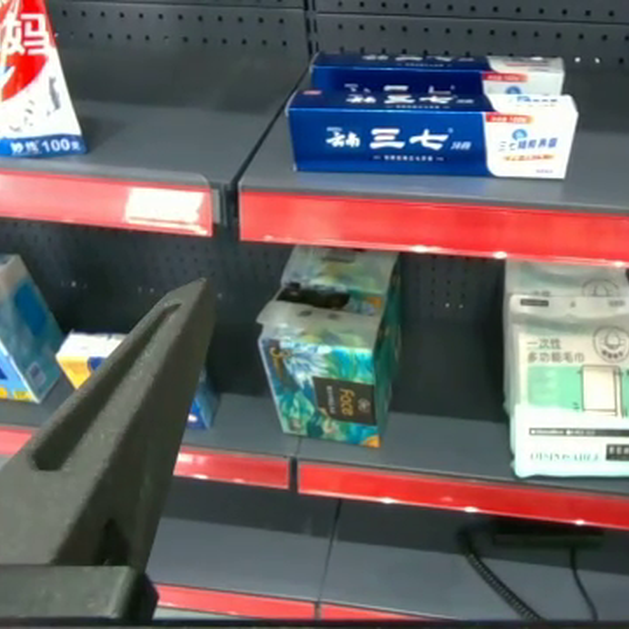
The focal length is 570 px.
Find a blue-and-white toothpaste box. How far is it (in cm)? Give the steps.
Position in the image: (353, 72)
Endpoints: (311, 72), (563, 76)
Apparent span = √((563 - 311)² + (76 - 72)²) = 252 px
Physical span ≈ 22.7 cm
Distance = focal length × physical span / apparent span = 570 × 22.7 / 252 = 51.3 cm
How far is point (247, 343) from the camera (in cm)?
88.8
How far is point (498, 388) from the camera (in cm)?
83.0
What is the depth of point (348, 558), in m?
0.989
